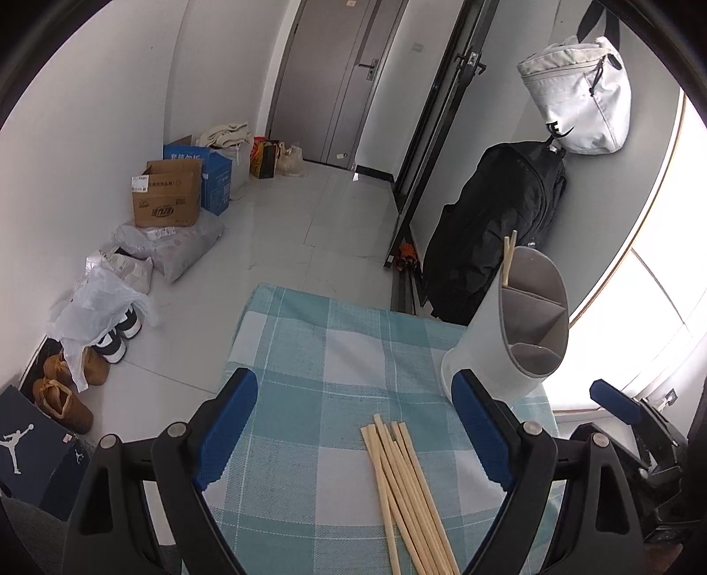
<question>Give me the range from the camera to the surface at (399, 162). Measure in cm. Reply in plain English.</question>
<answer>From the viewpoint of this photo, the surface at (399, 162) is 216.3 cm away.</answer>
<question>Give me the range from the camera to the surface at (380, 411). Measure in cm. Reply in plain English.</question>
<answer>From the viewpoint of this photo, the surface at (380, 411) is 25.9 cm away.</answer>
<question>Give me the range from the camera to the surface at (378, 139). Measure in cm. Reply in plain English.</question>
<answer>From the viewpoint of this photo, the surface at (378, 139) is 205.2 cm away.</answer>
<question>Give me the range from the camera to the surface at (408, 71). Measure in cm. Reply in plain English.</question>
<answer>From the viewpoint of this photo, the surface at (408, 71) is 159.5 cm away.</answer>
